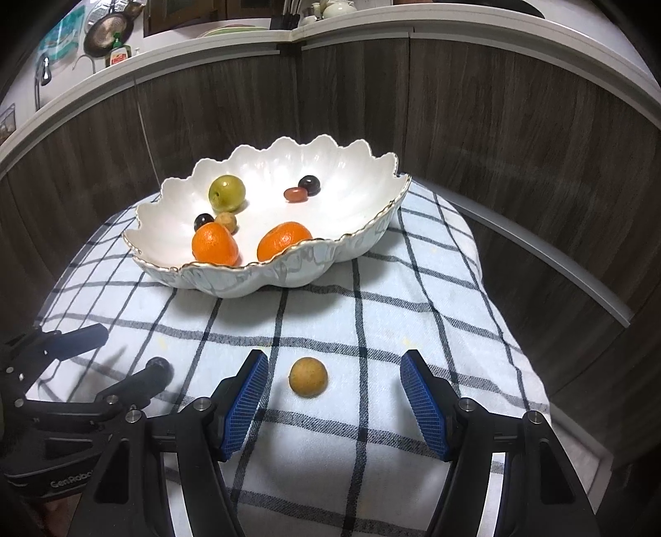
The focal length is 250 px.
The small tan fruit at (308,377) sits 13.4 centimeters from the camera.
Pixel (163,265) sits 18.7 centimeters from the camera.
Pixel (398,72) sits 36.0 centimeters from the camera.
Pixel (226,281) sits 14.6 centimeters from the camera.
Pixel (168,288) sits 21.3 centimeters from the camera.
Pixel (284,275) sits 15.5 centimeters from the camera.
